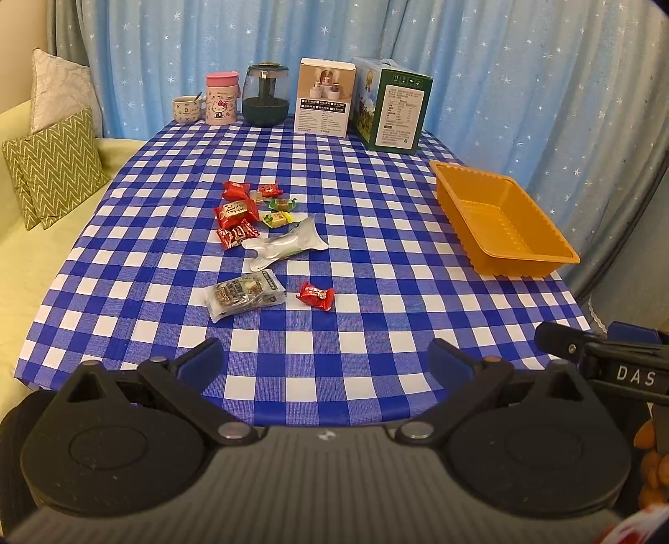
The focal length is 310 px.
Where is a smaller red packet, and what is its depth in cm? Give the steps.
Pixel: (317, 297)
Edges: (300, 290), (333, 301)
Apparent size = √((333 − 300)² + (301 − 290)²) = 35 px
Real size ≈ 3.8 cm
Distance from the camera = focal length × real size ÷ apparent size = 310 × 3.8 ÷ 35 = 33.7 cm
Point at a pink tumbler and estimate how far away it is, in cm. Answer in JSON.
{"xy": [221, 83], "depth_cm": 66.4}
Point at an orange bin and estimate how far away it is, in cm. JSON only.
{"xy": [505, 233], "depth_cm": 51.9}
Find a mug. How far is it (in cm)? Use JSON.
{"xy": [187, 110], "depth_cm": 69.8}
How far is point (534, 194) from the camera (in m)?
1.003
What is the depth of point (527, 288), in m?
0.412
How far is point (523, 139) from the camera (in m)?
0.896
